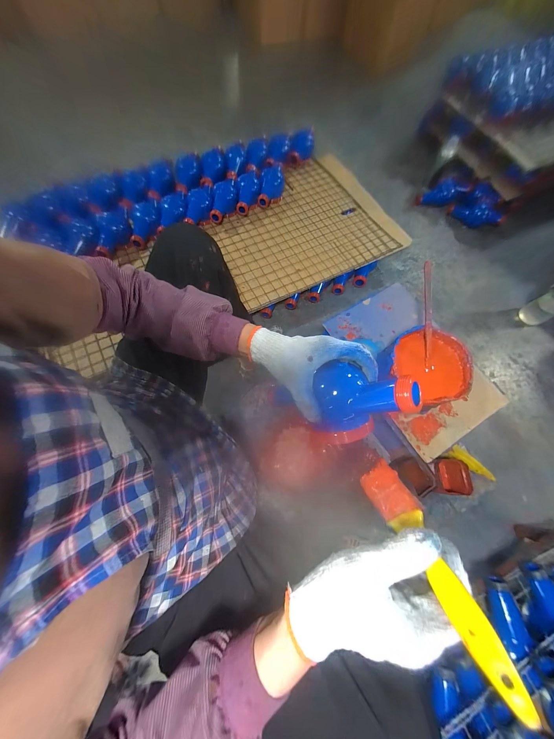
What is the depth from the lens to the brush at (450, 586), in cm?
20.4
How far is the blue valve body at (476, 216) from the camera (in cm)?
108.6
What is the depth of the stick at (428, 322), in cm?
52.0
